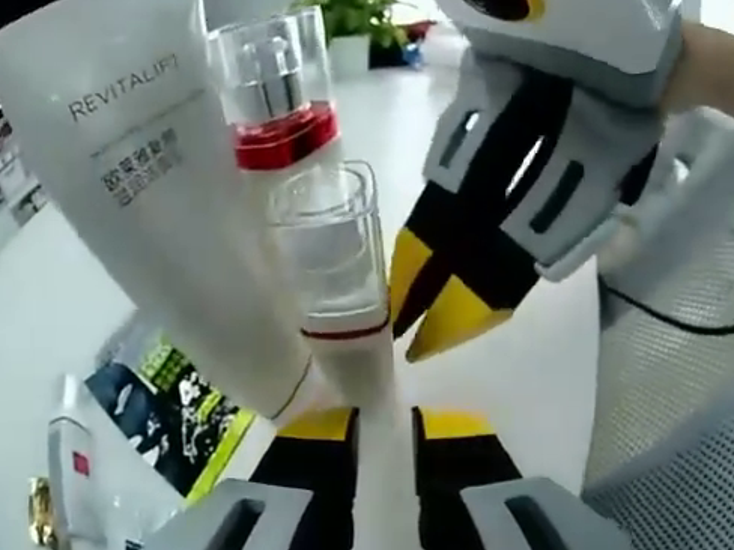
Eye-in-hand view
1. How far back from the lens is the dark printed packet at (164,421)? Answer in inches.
Looks like 5.8 inches.
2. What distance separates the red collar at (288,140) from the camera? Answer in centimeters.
It's about 9.0 centimeters away.
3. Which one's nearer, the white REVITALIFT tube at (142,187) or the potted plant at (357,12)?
The white REVITALIFT tube, by the look of it.
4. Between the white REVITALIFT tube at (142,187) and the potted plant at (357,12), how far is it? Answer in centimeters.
Around 86.2 centimeters.
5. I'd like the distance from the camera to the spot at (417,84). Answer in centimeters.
It's 65.1 centimeters away.
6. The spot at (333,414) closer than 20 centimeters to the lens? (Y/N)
Y.
